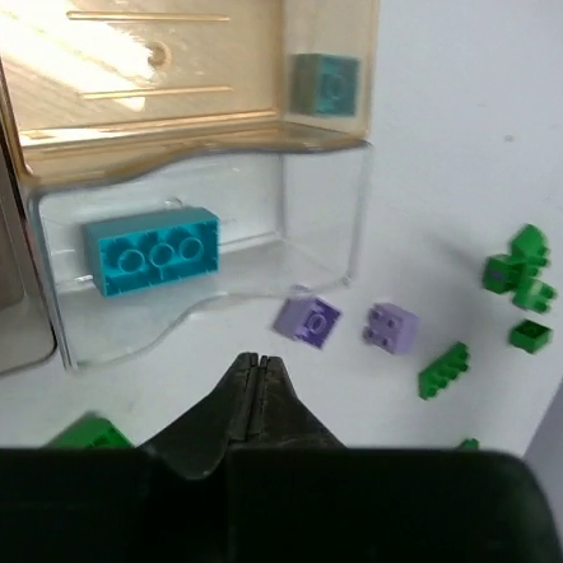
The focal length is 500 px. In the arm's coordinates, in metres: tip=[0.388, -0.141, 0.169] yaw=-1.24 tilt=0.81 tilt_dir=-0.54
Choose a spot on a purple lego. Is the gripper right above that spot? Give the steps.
Purple lego: at (391, 330)
Where the gripper would land: (105, 264)
Offset right in the image ≈ 0.212 m
Offset up in the image ≈ -0.094 m
Image right, in the arm's axes = (cos(yaw), sin(yaw)) = (cos(-1.24), sin(-1.24)) = (0.325, -0.946)
Image up, in the arm's axes = (-sin(yaw), cos(yaw)) = (0.946, 0.325)
Move = offset right × image right + offset up × image up = 0.212 × (0.325, -0.946) + (-0.094) × (0.946, 0.325) = (-0.020, -0.231) m
Goal = tip + move = (0.388, -0.141) + (-0.020, -0.231) = (0.368, -0.372) m
Length of the move = √((-0.020)² + (-0.231)²) = 0.232 m
Lined up (within 0.02 m)? 0.232 ≥ 0.02, so no
